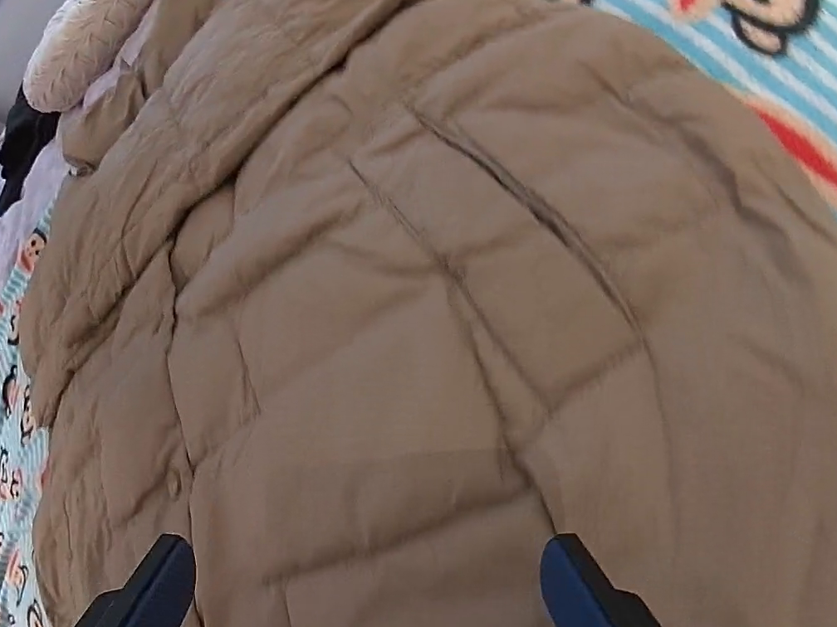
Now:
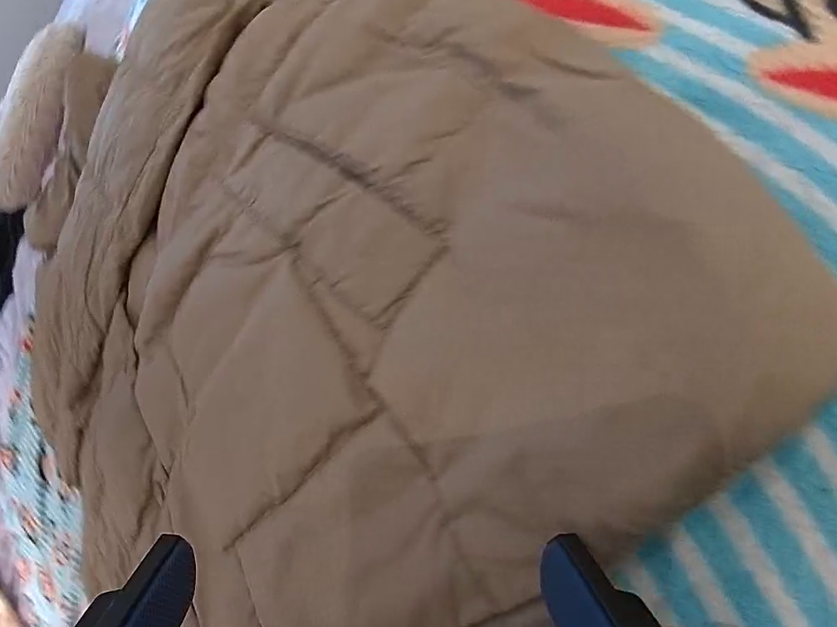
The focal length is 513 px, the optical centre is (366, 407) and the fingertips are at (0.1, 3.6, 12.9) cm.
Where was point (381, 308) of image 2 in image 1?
[554, 385]
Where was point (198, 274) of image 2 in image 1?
[298, 256]
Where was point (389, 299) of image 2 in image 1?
[566, 378]
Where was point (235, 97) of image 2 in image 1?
[392, 75]
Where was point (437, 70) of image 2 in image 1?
[665, 151]
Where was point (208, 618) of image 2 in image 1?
out of view
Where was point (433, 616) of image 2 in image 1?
out of view
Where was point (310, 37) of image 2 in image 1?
[507, 48]
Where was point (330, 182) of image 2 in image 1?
[516, 219]
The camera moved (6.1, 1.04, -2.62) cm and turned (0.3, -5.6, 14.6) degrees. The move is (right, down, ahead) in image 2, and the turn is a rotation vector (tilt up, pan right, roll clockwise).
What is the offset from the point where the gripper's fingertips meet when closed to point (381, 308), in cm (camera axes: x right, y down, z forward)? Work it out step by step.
In image 1: (554, 385)
Lens distortion: small
Without the rotation = (554, 385) rotated by (-0.3, 5.6, -14.6) degrees = (601, 332)
Disparity in x = 601 - 381 = 220 px
Pixels from centre = 601 - 366 = 235 px
Depth = (focal length × move right - pixels from centre × move ahead) / disparity = (513 × 6.1 - 235 × (-2.62)) / 220 = (3129.3 - (-615.7)) / 220 = 3745 / 220 = 17.0 cm
Right of the camera = (x - centre x) × depth / focal length = (381 - 366) × 17.0 / 513 = 0.5 cm
Down from the camera = (y - centre y) × depth / focal length = (308 - 407) × 17.0 / 513 = -3.3 cm
From the fingertips = (right, down, depth) - fingertips = (0.5, -3.3, 17.0) - (0.1, 3.6, 12.9) = (0.4, -6.9, 4.1) cm
Between the fingers? no
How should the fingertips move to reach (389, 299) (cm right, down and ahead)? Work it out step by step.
In image 1: (566, 378)
Lens distortion: small
Without the rotation = (566, 378) rotated by (-0.3, 5.6, -14.6) degrees = (611, 321)
Disparity in x = 611 - 389 = 222 px
Pixels from centre = 611 - 366 = 245 px
Depth = (focal length × move right - pixels from centre × move ahead) / disparity = (513 × 6.1 - 245 × (-2.62)) / 222 = (3129.3 - (-641.9)) / 222 = 3771.2 / 222 = 17.0 cm
Right of the camera = (x - centre x) × depth / focal length = (389 - 366) × 17.0 / 513 = 0.8 cm
Down from the camera = (y - centre y) × depth / focal length = (299 - 407) × 17.0 / 513 = -3.6 cm
From the fingertips = (right, down, depth) - fingertips = (0.8, -3.6, 17.0) - (0.1, 3.6, 12.9) = (0.7, -7.2, 4.1) cm
Between the fingers? no
